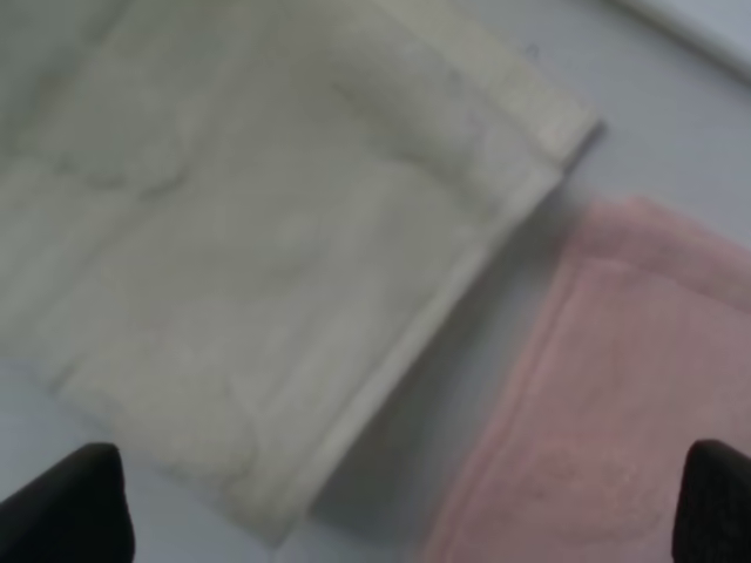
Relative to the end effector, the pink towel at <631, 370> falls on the right.
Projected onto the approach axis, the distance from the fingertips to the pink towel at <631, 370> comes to 6.0 cm.
